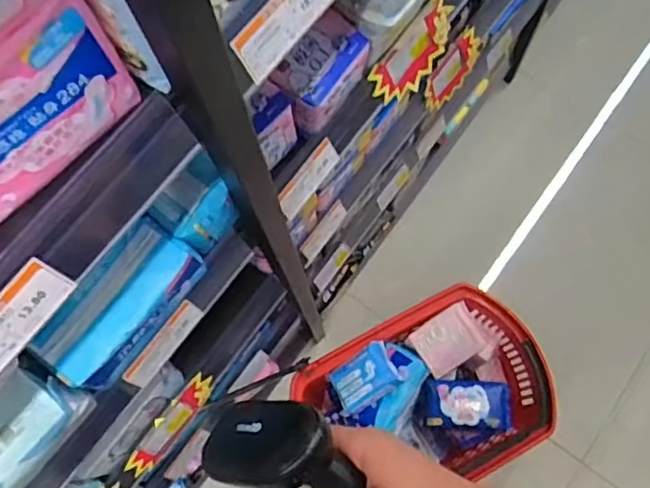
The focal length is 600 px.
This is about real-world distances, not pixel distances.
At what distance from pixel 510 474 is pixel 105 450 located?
1.085m

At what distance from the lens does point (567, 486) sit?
145.3cm

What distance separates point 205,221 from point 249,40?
0.200 metres

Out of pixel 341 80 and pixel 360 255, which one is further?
pixel 360 255

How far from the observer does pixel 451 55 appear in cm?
103.6

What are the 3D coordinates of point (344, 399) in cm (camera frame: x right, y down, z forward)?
(3.8, 29.5, 113.7)

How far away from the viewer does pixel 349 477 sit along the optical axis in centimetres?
41.0

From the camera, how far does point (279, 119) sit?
2.015 feet

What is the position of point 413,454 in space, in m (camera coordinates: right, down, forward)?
(0.061, 0.146, 0.413)

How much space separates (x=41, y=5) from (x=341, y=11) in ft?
1.278

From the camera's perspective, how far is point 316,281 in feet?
3.806

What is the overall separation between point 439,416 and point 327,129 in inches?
27.42

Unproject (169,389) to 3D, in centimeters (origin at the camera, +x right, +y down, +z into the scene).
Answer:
(-20.6, 19.3, 80.3)

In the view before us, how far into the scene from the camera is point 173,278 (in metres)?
0.557

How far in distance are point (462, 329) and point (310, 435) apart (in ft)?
2.659

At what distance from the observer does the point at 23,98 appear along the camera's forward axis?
1.028ft

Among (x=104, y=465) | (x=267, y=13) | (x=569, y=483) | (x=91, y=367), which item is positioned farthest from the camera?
(x=569, y=483)

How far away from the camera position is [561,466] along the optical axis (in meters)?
1.451

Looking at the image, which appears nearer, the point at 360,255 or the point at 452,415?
the point at 452,415

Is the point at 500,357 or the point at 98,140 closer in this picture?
the point at 98,140

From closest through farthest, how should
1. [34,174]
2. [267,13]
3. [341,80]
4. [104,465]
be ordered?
[34,174], [267,13], [341,80], [104,465]

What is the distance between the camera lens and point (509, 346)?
4.099 feet

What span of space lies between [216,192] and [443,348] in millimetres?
720
